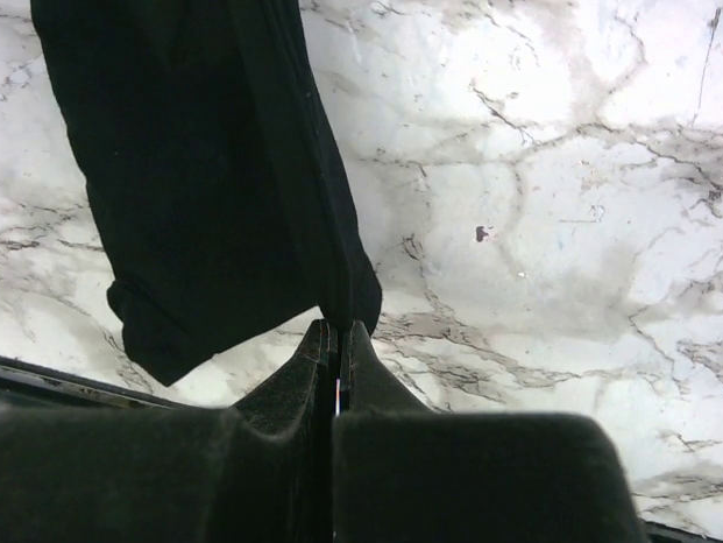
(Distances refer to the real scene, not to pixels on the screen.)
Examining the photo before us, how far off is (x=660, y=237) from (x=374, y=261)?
13.5cm

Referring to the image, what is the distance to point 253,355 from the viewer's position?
0.783ft

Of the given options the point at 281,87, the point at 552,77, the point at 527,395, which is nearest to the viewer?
the point at 281,87

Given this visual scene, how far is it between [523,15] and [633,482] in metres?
0.26

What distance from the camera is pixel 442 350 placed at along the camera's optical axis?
0.772ft

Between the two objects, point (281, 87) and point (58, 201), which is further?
point (58, 201)

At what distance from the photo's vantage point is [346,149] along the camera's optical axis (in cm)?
20.0

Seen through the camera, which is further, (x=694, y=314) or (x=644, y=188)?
(x=694, y=314)

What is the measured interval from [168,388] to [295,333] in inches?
3.13

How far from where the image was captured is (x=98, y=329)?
23.5 cm

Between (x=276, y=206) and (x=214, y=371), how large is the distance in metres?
0.10

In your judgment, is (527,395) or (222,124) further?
(527,395)

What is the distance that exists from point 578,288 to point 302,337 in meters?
0.14

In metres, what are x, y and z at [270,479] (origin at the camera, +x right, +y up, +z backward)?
(-0.010, -0.023, -0.051)

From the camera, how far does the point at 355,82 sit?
190 millimetres

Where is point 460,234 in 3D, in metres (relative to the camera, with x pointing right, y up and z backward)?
(0.046, 0.017, -0.213)

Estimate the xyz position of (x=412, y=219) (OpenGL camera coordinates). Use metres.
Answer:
(0.024, 0.024, -0.211)

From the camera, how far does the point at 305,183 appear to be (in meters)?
0.16

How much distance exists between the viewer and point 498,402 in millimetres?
247

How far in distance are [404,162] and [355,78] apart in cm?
4.0

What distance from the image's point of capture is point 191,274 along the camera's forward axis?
214mm

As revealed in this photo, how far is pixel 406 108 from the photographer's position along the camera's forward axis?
0.634 feet

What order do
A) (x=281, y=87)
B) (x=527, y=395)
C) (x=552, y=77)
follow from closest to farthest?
1. (x=281, y=87)
2. (x=552, y=77)
3. (x=527, y=395)
